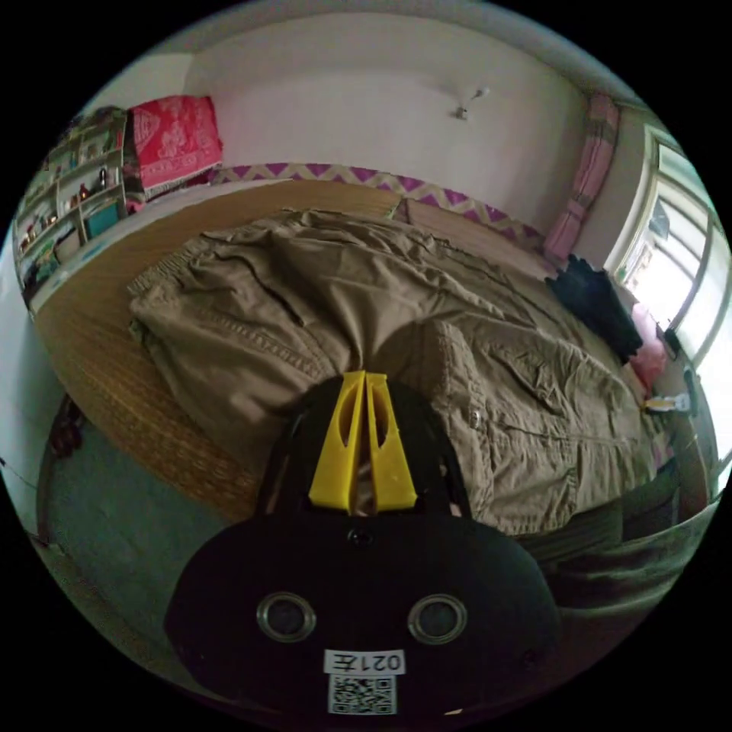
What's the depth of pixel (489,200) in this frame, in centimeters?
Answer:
142.1 cm
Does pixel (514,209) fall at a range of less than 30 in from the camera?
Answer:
no
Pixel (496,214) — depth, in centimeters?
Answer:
149.2 cm
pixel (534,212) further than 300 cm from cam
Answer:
no
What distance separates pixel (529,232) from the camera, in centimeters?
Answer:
152.2 cm
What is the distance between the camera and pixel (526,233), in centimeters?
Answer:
154.1 cm
